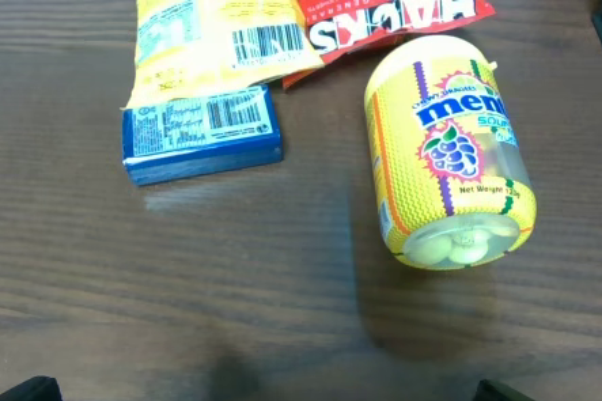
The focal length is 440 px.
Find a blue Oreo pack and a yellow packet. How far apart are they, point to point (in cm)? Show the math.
Blue Oreo pack: pixel (201, 135), depth ≈ 21.4 cm
Yellow packet: pixel (218, 45), depth ≈ 23.5 cm
Difference across the image ≈ 5.3 cm
Depth difference = 23.5 - 21.4 = 2.1 cm
Straight-line distance = sqrt(difference across the image^2 + depth difference^2) = sqrt(5.3^2 + 2.1^2) = 5.7 cm
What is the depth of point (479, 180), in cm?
15.0
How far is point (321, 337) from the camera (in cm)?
18.5
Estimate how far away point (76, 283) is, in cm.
20.6
